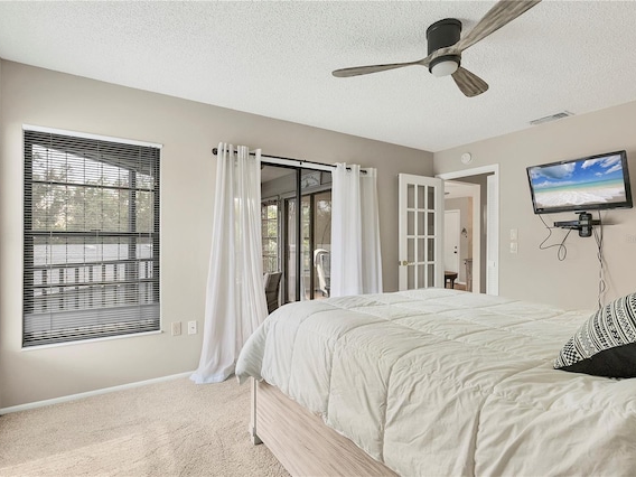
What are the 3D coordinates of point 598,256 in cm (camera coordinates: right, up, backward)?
(265, -17, -351)

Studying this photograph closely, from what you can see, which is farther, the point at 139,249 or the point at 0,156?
the point at 139,249

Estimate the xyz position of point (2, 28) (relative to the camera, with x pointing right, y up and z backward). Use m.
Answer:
(-1.91, 1.27, -2.14)

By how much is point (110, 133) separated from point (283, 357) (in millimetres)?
2349

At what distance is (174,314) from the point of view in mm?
3164

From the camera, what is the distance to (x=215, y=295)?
320 cm

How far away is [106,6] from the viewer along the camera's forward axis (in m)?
1.93

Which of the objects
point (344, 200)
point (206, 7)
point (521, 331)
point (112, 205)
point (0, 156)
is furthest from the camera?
point (344, 200)

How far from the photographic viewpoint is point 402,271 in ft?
15.1

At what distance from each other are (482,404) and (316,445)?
0.90 m

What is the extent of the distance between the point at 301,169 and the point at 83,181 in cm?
213

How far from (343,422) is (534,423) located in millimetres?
713

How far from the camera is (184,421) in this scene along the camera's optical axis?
2.40 meters

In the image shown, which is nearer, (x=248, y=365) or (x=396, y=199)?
(x=248, y=365)

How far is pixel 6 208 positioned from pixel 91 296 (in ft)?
2.78

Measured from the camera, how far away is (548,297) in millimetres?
3876

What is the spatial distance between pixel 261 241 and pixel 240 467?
2046mm

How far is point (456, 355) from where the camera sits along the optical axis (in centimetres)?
122

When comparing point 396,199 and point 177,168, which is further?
point 396,199

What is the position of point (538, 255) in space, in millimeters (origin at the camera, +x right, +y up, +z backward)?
(2352, -185, -3952)

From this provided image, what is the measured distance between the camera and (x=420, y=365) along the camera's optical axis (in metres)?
1.22

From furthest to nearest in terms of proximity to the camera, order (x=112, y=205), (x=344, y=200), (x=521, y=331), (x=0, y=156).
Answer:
(x=344, y=200), (x=112, y=205), (x=0, y=156), (x=521, y=331)

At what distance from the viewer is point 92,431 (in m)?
2.26
